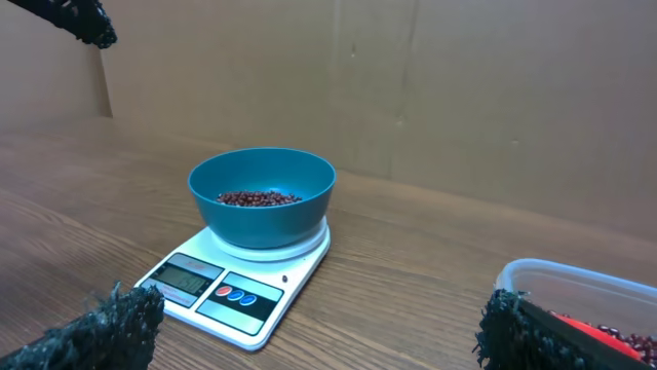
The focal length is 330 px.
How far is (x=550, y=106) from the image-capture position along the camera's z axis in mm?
495

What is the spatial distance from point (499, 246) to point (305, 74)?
450 millimetres

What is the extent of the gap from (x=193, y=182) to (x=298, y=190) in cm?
14.2

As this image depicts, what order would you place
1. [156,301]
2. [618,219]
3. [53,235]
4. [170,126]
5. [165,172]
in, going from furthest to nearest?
[170,126] → [165,172] → [618,219] → [53,235] → [156,301]

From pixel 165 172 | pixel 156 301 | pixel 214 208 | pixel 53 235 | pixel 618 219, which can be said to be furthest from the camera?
pixel 165 172

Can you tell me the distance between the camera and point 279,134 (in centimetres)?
71.9

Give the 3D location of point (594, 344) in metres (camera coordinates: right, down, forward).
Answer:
(0.052, 0.031, 0.064)

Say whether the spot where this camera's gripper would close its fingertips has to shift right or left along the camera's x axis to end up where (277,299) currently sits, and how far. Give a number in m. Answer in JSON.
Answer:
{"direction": "left", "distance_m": 0.046}

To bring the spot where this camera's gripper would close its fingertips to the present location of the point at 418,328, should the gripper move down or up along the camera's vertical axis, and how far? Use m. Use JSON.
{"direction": "down", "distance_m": 0.106}

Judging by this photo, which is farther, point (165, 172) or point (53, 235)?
point (165, 172)

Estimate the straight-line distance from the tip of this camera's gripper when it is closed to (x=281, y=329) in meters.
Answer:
0.25

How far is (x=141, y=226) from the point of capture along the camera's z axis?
45.8 centimetres

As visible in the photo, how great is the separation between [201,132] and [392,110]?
1.556ft

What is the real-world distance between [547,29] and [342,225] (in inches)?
15.84

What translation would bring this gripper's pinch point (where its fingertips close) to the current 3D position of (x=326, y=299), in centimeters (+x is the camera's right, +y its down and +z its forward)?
(0.1, 8.8, 25.7)

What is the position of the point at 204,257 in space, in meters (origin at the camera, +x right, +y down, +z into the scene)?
(-0.134, 0.082, 0.369)

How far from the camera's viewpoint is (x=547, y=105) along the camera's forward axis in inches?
19.55

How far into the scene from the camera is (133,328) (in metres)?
0.08

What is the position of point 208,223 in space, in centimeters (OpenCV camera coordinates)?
(-12.3, 4.2, 35.1)

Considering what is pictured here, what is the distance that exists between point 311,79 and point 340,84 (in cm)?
6.0

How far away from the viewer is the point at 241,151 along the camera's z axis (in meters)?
0.45

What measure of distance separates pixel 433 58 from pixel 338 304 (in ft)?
1.37

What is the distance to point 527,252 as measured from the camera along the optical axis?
1.464 ft

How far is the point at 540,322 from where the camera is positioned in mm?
74

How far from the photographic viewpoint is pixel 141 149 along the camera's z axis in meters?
0.73

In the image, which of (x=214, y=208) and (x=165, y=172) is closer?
(x=214, y=208)

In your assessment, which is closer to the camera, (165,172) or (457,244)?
(457,244)
